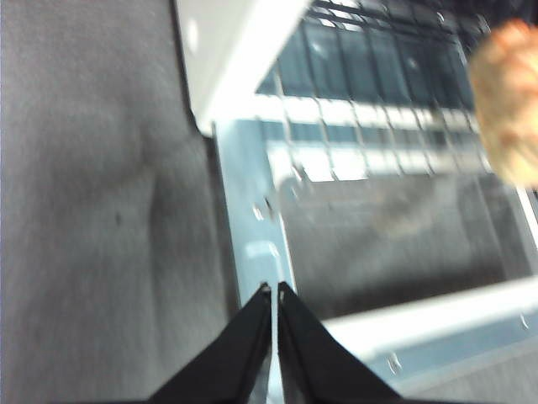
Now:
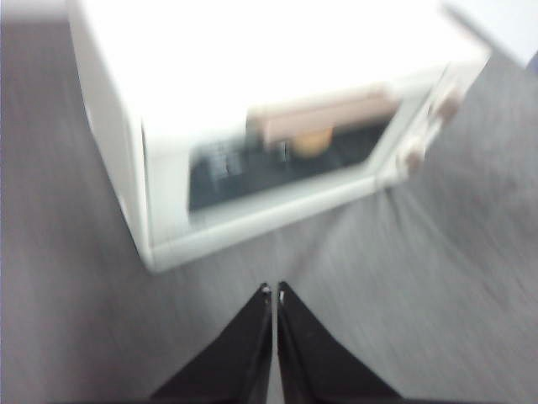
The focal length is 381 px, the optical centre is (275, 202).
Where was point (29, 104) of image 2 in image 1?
out of view
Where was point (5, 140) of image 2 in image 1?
out of view
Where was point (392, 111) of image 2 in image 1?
out of view
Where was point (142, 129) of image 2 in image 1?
out of view
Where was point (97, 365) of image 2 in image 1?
[87, 273]
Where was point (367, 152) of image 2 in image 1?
out of view
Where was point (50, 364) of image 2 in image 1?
[13, 250]
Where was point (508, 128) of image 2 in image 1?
out of view
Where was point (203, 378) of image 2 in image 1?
on the gripper
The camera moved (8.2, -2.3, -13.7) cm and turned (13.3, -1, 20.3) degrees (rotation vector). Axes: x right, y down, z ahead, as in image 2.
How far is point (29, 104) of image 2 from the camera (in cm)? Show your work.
In image 1: out of view, so can't triangulate
Depth by eye ≈ 49.3 cm
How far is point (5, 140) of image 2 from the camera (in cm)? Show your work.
In image 1: out of view, so can't triangulate
Depth by eye ≈ 45.0 cm
